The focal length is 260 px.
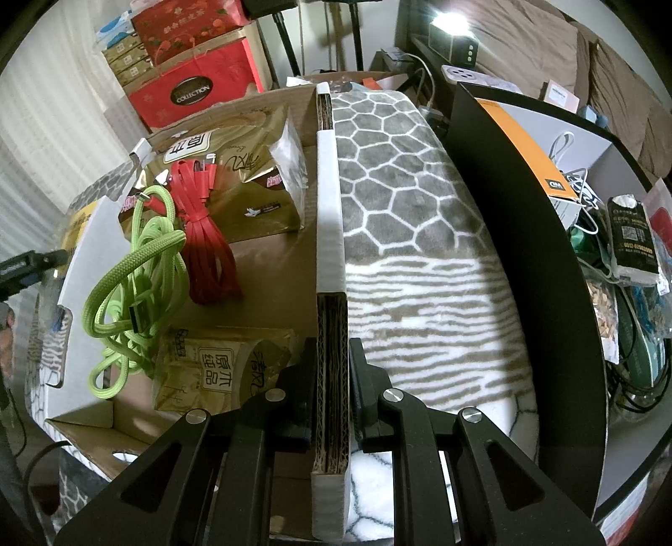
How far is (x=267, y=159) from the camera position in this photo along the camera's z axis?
0.411ft

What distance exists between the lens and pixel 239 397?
0.102 meters

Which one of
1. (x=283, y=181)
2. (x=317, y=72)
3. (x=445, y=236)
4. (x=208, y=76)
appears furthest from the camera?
(x=317, y=72)

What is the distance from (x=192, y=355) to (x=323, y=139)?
0.397 feet

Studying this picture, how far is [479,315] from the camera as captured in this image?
12.9 centimetres

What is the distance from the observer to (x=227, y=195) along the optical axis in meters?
0.126

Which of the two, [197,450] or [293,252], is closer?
[197,450]

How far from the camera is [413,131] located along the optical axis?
8.09 inches

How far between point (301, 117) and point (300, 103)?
0.013 metres

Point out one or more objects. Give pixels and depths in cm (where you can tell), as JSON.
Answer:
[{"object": "black board", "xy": [525, 252], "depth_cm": 12.0}, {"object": "red flat cable", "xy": [202, 235]}, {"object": "green braided cable", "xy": [135, 290]}, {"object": "blanket", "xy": [412, 219], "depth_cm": 16.2}]

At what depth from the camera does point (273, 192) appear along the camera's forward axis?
13.2 cm

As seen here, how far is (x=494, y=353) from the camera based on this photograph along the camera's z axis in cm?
11.8

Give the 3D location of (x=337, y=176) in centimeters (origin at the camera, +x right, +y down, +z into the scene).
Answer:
(0.3, -4.2, 10.1)

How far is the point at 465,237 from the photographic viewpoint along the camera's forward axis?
0.152 meters

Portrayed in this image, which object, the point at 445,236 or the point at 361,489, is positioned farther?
the point at 445,236

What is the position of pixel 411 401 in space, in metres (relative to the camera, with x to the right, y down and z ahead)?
(0.026, 0.039, 0.073)

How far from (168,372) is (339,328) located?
0.088 m

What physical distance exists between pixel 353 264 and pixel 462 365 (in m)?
0.086
